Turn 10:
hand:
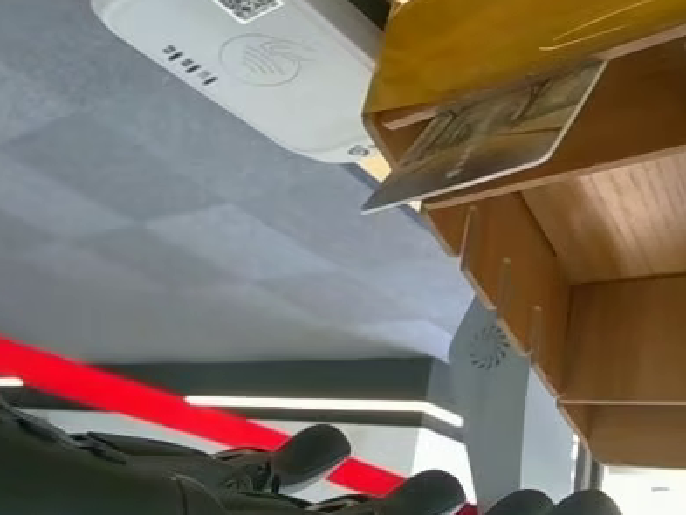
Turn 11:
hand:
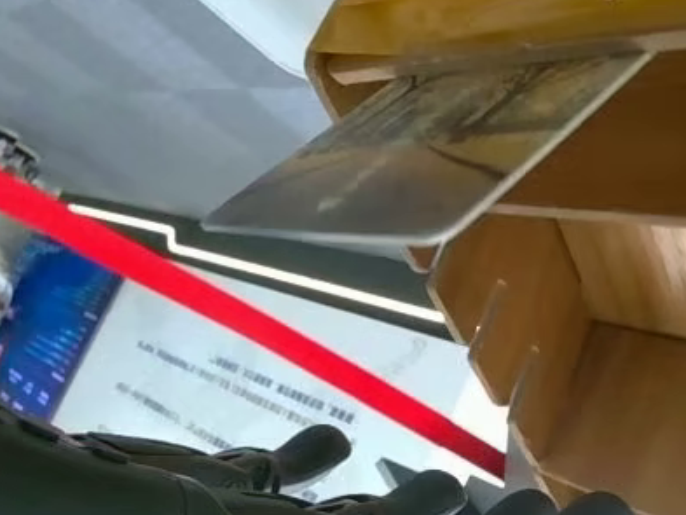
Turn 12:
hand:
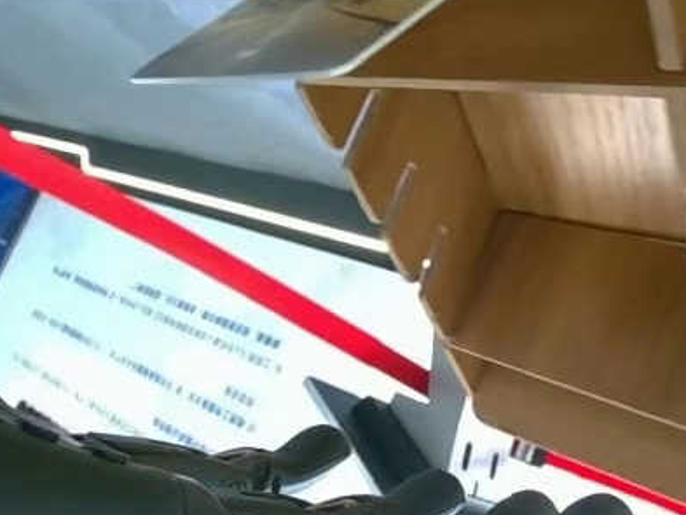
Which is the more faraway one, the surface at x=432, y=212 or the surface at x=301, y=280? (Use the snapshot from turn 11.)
the surface at x=301, y=280

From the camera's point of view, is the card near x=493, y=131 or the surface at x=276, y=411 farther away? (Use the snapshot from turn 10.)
the surface at x=276, y=411

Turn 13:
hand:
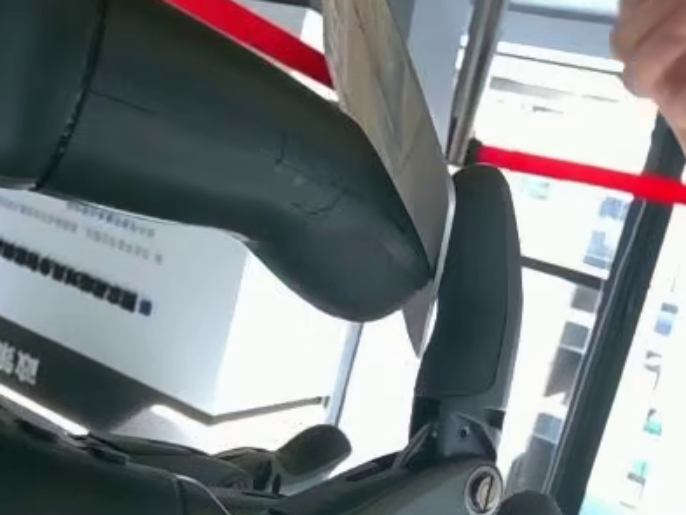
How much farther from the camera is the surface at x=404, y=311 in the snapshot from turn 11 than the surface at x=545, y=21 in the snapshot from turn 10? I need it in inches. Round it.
127 inches

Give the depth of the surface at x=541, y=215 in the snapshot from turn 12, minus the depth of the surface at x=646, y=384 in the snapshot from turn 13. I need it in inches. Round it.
-110 inches

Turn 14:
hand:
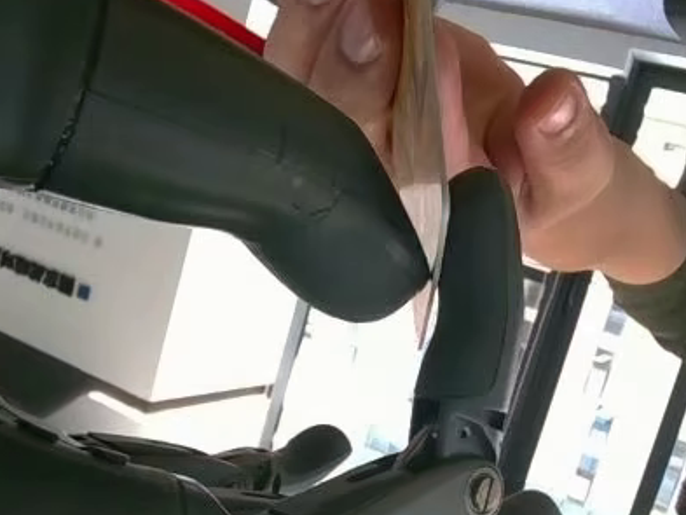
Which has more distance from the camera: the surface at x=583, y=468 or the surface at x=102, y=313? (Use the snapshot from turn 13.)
the surface at x=583, y=468

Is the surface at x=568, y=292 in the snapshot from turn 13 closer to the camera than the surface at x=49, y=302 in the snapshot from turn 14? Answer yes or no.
no

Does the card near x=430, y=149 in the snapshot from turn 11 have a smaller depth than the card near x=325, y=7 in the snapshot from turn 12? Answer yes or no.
yes

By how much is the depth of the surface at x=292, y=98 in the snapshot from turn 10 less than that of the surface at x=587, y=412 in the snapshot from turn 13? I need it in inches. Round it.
110 inches

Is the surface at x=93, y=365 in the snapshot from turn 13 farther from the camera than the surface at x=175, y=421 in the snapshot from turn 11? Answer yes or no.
no

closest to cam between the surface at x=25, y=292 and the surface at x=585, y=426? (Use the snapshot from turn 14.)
the surface at x=25, y=292

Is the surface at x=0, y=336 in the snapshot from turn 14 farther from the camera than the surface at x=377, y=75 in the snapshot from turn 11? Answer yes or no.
yes

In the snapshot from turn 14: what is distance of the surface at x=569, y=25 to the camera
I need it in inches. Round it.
132 inches

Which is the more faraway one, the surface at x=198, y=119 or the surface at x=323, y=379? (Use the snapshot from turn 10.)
the surface at x=323, y=379

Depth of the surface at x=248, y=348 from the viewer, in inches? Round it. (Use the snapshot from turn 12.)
141 inches

